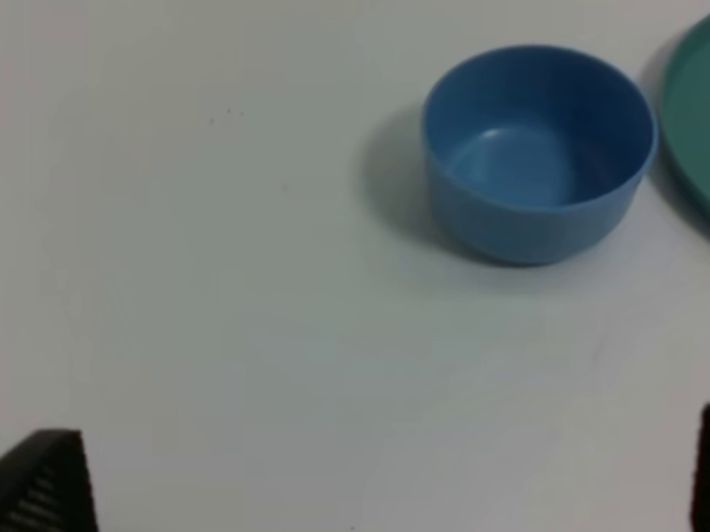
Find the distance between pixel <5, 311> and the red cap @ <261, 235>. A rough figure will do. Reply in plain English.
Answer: I can't spot any red cap.
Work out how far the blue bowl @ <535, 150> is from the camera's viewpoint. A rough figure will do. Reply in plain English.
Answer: Depth: 48 cm.
